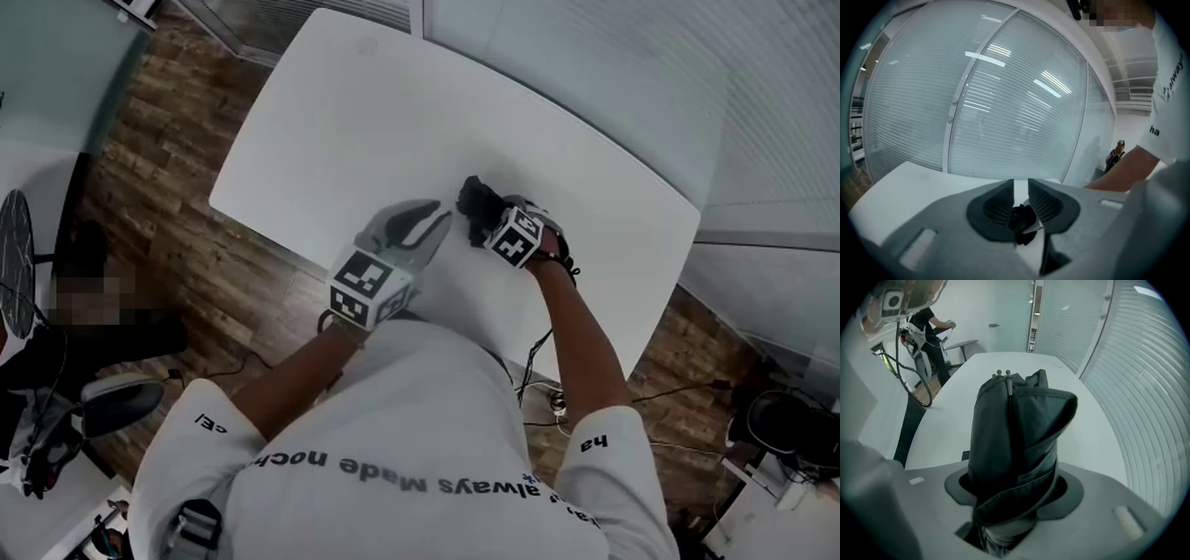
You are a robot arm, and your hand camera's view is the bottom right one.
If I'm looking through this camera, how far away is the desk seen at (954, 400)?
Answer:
I'd estimate 21.8cm.
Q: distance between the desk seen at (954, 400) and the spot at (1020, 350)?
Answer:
They're about 234.4cm apart.
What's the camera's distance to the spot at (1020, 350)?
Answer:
178.9cm from the camera.
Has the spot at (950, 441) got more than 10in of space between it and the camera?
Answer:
Nope.
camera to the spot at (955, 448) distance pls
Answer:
That's 14.3cm.
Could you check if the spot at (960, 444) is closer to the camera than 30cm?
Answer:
Yep.
